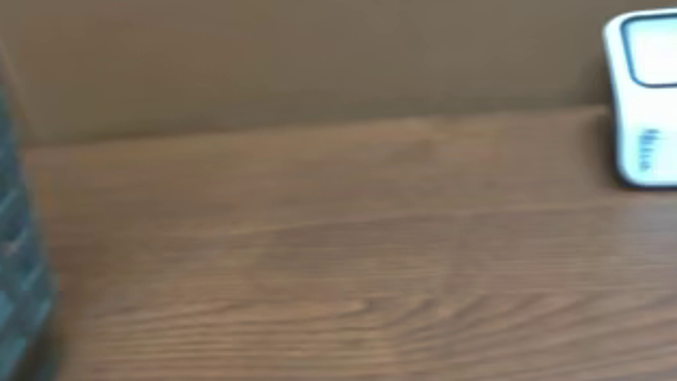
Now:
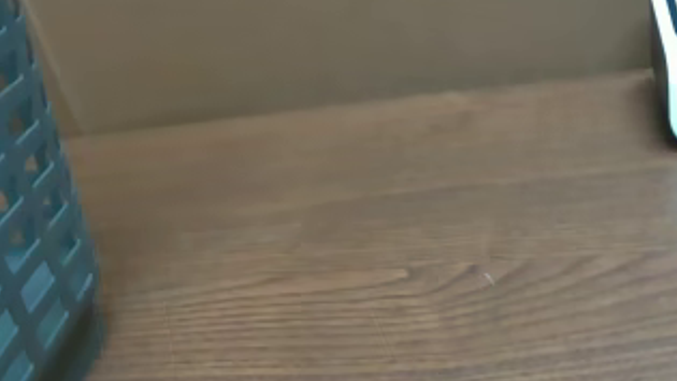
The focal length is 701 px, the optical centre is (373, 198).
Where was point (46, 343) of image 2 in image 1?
[1, 372]
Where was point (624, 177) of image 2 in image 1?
[576, 215]
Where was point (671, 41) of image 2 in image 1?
[624, 85]
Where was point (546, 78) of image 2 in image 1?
[505, 109]
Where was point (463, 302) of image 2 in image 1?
[418, 336]
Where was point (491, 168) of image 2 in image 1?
[448, 200]
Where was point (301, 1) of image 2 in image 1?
[267, 22]
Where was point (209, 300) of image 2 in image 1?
[166, 326]
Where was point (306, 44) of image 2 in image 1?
[270, 64]
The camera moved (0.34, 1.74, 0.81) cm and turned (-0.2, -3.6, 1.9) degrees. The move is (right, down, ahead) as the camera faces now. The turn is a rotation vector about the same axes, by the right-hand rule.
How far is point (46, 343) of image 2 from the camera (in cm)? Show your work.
Same point in image 1: (1, 372)
Lens distortion: small
Corrected for the turn = (1, 372) rotated by (0.2, 3.6, -1.9) degrees = (62, 375)
Parallax in y = 375 - 343 = 32 px
Pixels from centre = 375 - 198 = 177 px
Depth = (focal length * move down - pixels from centre * move ahead) / parallax = (701 * 1.74 - 177 * 0.81) / 32 = (1219.74 - 143.37) / 32 = 1076.37 / 32 = 33.6 cm
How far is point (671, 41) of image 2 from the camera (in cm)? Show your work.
Same point in image 1: (624, 85)
Lens distortion: small
Corrected for the turn = (624, 85) rotated by (0.2, 3.6, -1.9) degrees = (671, 70)
Parallax in y = 70 - 41 = 29 px
Pixels from centre = 70 - 198 = -128 px
Depth = (focal length * move down - pixels from centre * move ahead) / parallax = (701 * 1.74 - (-128) * 0.81) / 29 = (1219.74 - (-103.68)) / 29 = 1323.42 / 29 = 45.6 cm
